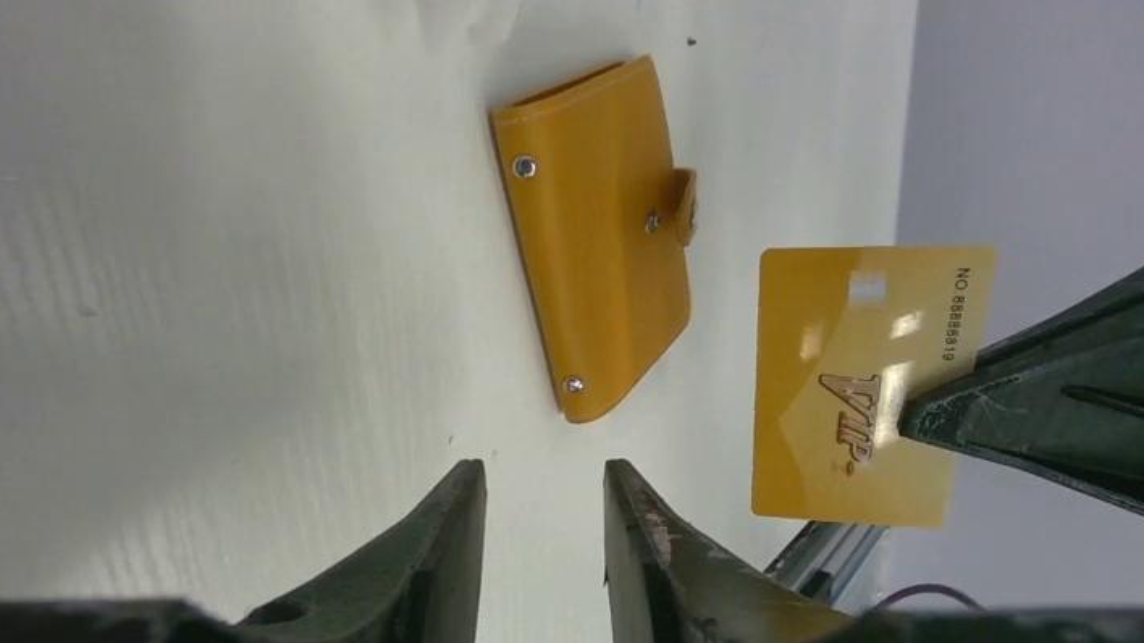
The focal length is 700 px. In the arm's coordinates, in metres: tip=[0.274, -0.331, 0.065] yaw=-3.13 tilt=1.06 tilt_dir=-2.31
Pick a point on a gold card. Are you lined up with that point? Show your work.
Gold card: at (871, 310)
Where the gripper would land if lowered straight down: (378, 432)
Error right in the picture ≈ 0.077 m
Error up in the picture ≈ 0.032 m
Picture right, in the arm's axes = (cos(yaw), sin(yaw)) = (cos(-3.13), sin(-3.13)) = (-1.000, -0.012)
Picture up, in the arm's axes = (-sin(yaw), cos(yaw)) = (0.012, -1.000)
Move = error right × picture right + error up × picture up = 0.077 × (-1.000, -0.012) + 0.032 × (0.012, -1.000) = (-0.077, -0.033) m
Target = tip + move = (0.274, -0.331) + (-0.077, -0.033) = (0.197, -0.364) m
Length of the move = √((-0.077)² + (-0.033)²) = 0.084 m
Lined up (within 0.02 m)? 0.084 ≥ 0.02, so no
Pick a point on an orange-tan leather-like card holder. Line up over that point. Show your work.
Orange-tan leather-like card holder: at (600, 194)
Where the gripper would land if lowered straight down: (378, 432)
Error right in the picture ≈ 0.077 m
Error up in the picture ≈ 0.065 m
Picture right, in the arm's axes = (cos(yaw), sin(yaw)) = (cos(-3.13), sin(-3.13)) = (-1.000, -0.012)
Picture up, in the arm's axes = (-sin(yaw), cos(yaw)) = (0.012, -1.000)
Move = error right × picture right + error up × picture up = 0.077 × (-1.000, -0.012) + 0.065 × (0.012, -1.000) = (-0.076, -0.066) m
Target = tip + move = (0.274, -0.331) + (-0.076, -0.066) = (0.198, -0.397) m
Length of the move = √((-0.076)² + (-0.066)²) = 0.101 m
Lined up to begin with (within 0.02 m)? 0.101 ≥ 0.02, so no
